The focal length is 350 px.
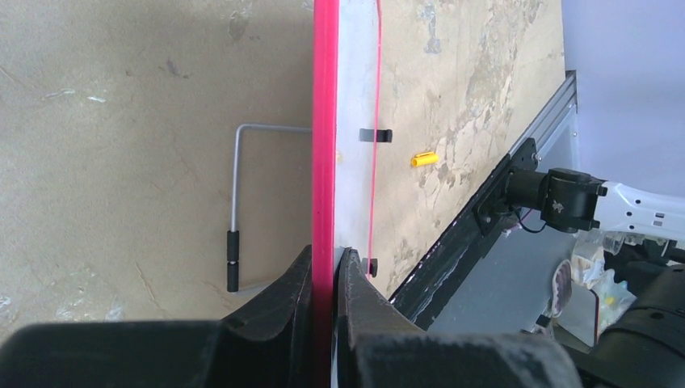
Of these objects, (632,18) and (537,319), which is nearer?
(632,18)

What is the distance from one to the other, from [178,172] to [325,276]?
21.5cm

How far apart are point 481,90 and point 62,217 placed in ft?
1.659

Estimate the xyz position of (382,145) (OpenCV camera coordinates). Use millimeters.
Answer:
(40, -60, 404)

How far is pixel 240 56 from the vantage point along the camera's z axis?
280mm

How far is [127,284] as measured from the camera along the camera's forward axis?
263 millimetres

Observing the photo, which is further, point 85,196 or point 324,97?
point 85,196

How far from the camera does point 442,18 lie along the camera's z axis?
0.422 meters

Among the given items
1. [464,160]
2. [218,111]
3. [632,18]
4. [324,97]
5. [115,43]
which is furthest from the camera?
[632,18]

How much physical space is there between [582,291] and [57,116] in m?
1.185

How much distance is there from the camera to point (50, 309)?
0.771 feet

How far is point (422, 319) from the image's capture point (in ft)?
1.731

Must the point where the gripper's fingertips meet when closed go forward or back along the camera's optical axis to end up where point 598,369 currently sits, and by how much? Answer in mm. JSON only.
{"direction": "forward", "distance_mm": 33}

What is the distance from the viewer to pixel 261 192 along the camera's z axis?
31.8 centimetres

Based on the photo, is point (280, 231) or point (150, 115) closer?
point (150, 115)

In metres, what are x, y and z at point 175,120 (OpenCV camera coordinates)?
(-0.130, -0.058, 0.260)

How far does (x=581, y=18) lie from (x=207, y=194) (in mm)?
712

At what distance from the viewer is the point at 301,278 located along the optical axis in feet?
0.344

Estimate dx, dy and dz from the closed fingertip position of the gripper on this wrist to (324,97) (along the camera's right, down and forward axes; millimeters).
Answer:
(2, -50, -58)

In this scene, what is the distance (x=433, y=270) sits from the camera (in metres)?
0.524

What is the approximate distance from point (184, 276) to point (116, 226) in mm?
67

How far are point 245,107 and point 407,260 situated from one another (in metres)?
0.304

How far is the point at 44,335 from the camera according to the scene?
0.107 feet

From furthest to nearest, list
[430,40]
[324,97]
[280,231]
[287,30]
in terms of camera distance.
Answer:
[430,40], [280,231], [287,30], [324,97]

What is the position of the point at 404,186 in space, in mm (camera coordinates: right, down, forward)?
(72, -14, 444)

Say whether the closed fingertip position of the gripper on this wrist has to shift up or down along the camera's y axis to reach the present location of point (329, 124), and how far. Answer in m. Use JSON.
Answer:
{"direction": "up", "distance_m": 0.043}

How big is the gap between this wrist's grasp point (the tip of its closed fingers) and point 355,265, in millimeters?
31
